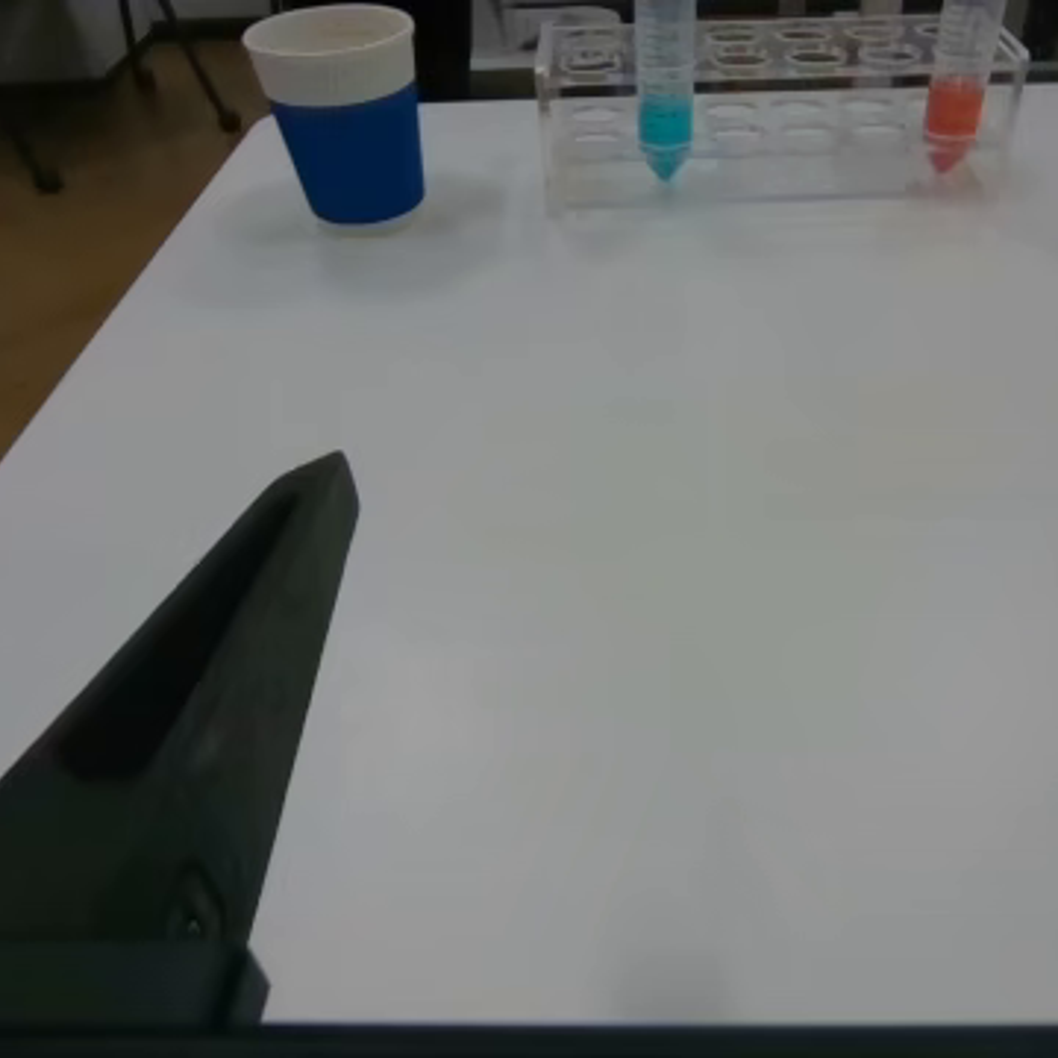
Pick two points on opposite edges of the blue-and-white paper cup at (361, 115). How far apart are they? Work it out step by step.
Actual span ≈ 6.3 cm
Endpoints: (276, 121), (414, 112)
Span in pixels = √((414 − 276)² + (121 − 112)²) = 138 px
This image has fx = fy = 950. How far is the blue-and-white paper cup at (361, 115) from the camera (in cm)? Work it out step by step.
Distance = focal length × actual span / span in pixels = 950 × 6.3 / 138 = 43.4 cm
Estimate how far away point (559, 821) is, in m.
0.25
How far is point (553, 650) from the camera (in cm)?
28.6
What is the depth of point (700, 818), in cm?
24.6
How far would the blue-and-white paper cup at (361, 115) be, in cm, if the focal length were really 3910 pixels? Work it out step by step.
Distance = focal length × actual span / span in pixels = 3910 × 6.3 / 138 = 178.5 cm
